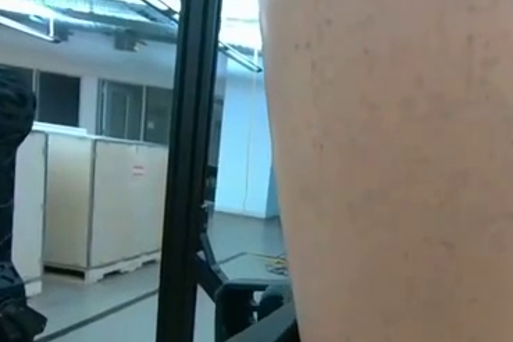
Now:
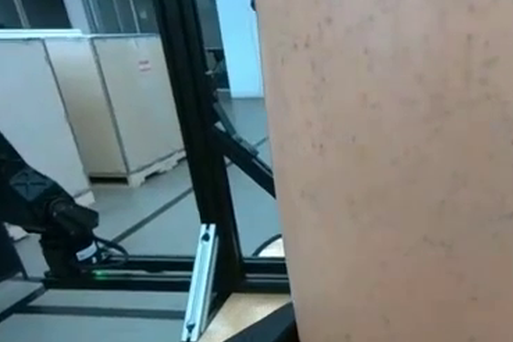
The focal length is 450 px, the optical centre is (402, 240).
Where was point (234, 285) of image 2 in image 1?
out of view
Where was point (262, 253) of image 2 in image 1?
out of view
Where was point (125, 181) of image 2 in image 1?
[82, 275]
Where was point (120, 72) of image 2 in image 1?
[112, 173]
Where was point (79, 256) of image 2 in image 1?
out of view
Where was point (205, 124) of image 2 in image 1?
[187, 251]
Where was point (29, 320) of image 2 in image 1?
out of view
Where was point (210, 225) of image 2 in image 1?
out of view
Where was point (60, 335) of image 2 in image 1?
out of view
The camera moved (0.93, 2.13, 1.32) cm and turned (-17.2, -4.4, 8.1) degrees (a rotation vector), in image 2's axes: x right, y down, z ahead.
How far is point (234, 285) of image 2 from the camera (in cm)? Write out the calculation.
In image 1: out of view, so can't triangulate
Depth by eye ≈ 63.5 cm
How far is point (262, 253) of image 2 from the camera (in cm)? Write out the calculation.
In image 1: out of view, so can't triangulate
Depth by eye ≈ 71.7 cm
